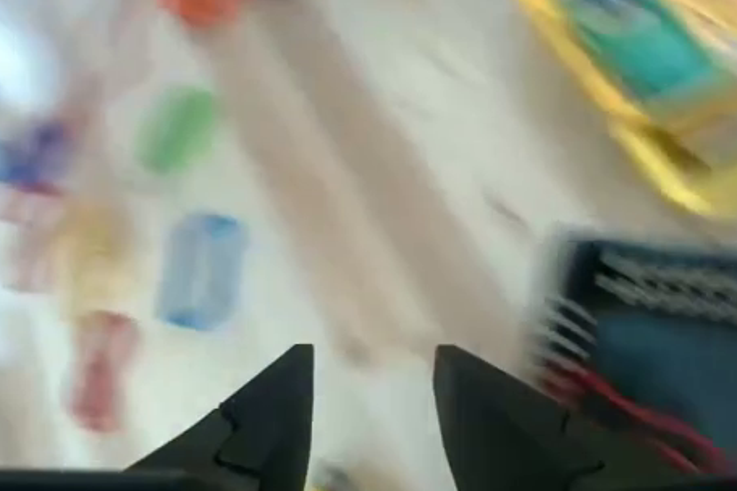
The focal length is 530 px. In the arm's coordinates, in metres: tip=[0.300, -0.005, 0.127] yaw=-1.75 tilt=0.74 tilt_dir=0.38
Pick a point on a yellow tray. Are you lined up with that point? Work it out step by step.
Yellow tray: pixel (721, 193)
Going straight down, the gripper lands at: (487, 388)
Offset right in the picture ≈ 0.085 m
Offset up in the picture ≈ 0.057 m
Picture right, in the arm's axes = (cos(yaw), sin(yaw)) = (cos(-1.75), sin(-1.75)) = (-0.178, -0.984)
Picture up, in the arm's axes = (-sin(yaw), cos(yaw)) = (0.984, -0.178)
Move = offset right × picture right + offset up × picture up = 0.085 × (-0.178, -0.984) + 0.057 × (0.984, -0.178) = (0.041, -0.094) m
Goal = tip + move = (0.300, -0.005) + (0.041, -0.094) = (0.341, -0.099) m
Length of the move = √(0.041² + (-0.094)²) = 0.103 m
Lined up (within 0.02 m)? 0.103 ≥ 0.02, so no
